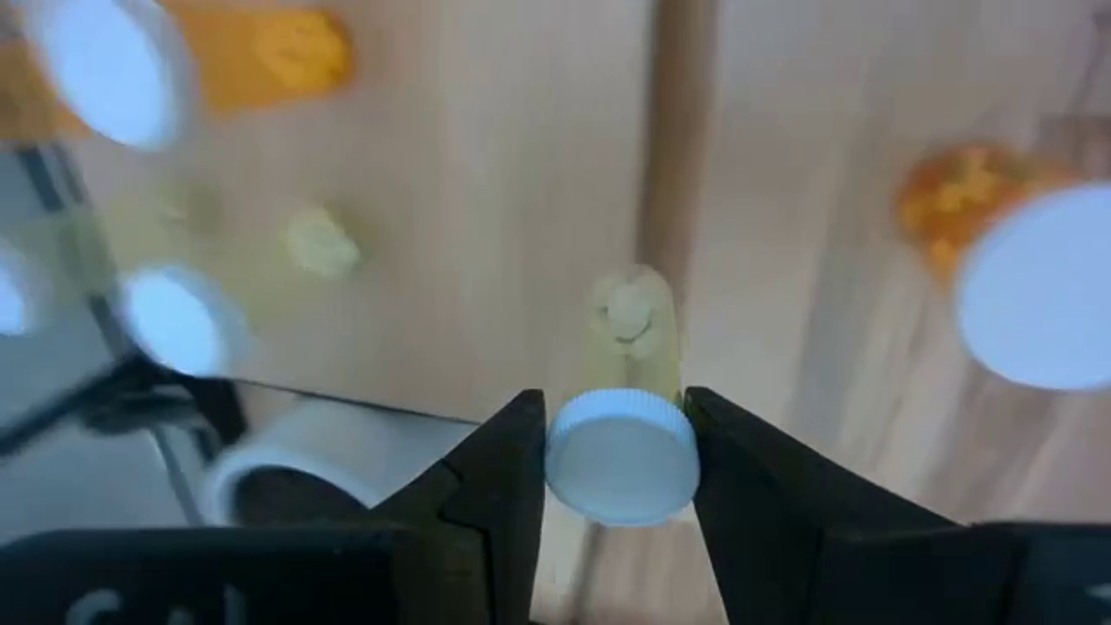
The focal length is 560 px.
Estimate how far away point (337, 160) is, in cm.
17.0
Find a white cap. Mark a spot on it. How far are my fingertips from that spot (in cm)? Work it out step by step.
Where the fingertips would meet: at (613, 416), depth ≈ 11.0 cm
White cap: at (622, 469), depth ≈ 9.0 cm
Ahead = object depth - fingertip depth = 9.0 - 11.0 = -2.0 cm
Right of the fingertips ≈ 0.0 cm
Down from the fingertips ≈ 0.5 cm
Distance = sqrt(ahead^2 + right^2 + down^2) = sqrt((-2.0)^2 + 0.0^2 + 0.5^2) = 2.1 cm
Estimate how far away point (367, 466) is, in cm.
20.7
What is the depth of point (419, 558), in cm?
4.2
